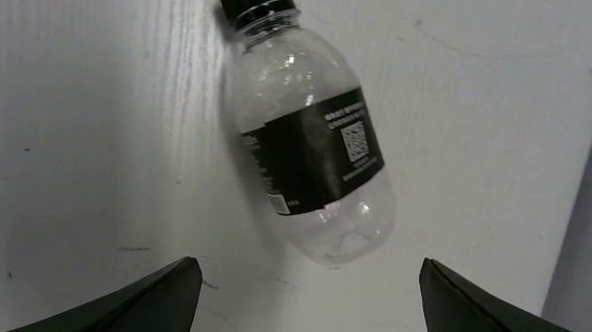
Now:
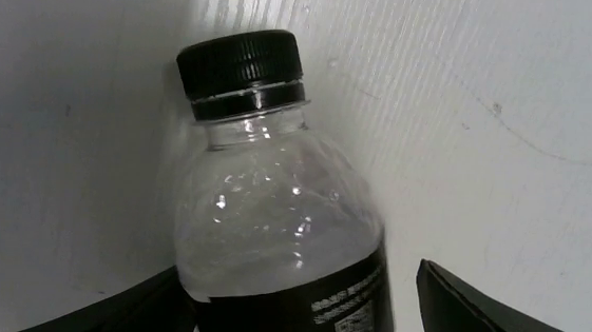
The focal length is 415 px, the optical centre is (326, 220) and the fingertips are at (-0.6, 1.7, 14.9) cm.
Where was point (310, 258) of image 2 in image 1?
[318, 91]
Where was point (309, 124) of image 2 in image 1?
[301, 26]
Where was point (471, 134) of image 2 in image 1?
[405, 44]
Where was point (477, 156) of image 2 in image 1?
[416, 58]
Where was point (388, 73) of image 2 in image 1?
[338, 8]
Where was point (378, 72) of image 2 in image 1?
[331, 8]
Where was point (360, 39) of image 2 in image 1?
out of view
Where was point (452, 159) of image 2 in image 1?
[399, 62]
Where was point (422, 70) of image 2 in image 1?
[361, 3]
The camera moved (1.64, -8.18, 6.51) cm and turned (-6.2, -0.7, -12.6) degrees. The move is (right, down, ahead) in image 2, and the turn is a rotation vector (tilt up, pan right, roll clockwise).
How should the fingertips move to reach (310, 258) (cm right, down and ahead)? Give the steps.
In image 1: (318, 91)
Lens distortion: small
Corrected for the turn = (318, 91) rotated by (6.2, 0.7, 12.6) degrees = (357, 42)
Shift in y = 42 - 258 = -216 px
Pixels from centre = 42 - 220 = -178 px
Depth = (focal length * move down - pixels from centre * move ahead) / shift = (415 * (-8.18) - (-178) * 6.51) / (-216) = (-3394.7 - (-1158.78)) / (-216) = -2235.92 / (-216) = 10.4 cm
Right of the camera = (x - centre x) * depth / focal length = (310 - 326) * 10.4 / 415 = -0.4 cm
Down from the camera = (y - centre y) * depth / focal length = (258 - 220) * 10.4 / 415 = 1.0 cm
From the fingertips = (right, down, depth) - fingertips = (-0.4, 1.0, 10.4) - (-0.6, 1.7, 14.9) = (0.2, -0.7, -4.5) cm
If I closed now, would that point be between the fingertips? no
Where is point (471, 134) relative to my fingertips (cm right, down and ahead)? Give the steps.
In image 1: (405, 44)
Lens distortion: small
Corrected for the turn = (405, 44) rotated by (6.2, 0.7, 12.6) degrees = (458, 12)
Shift in y = 12 - 134 = -122 px
Pixels from centre = 12 - 220 = -208 px
Depth = (focal length * move down - pixels from centre * move ahead) / shift = (415 * (-8.18) - (-208) * 6.51) / (-122) = (-3394.7 - (-1354.08)) / (-122) = -2040.62 / (-122) = 16.7 cm
Right of the camera = (x - centre x) * depth / focal length = (471 - 326) * 16.7 / 415 = 5.8 cm
Down from the camera = (y - centre y) * depth / focal length = (134 - 220) * 16.7 / 415 = -3.5 cm
From the fingertips = (right, down, depth) - fingertips = (5.8, -3.5, 16.7) - (-0.6, 1.7, 14.9) = (6.4, -5.2, 1.8) cm
If I closed now, would that point be between the fingertips? no
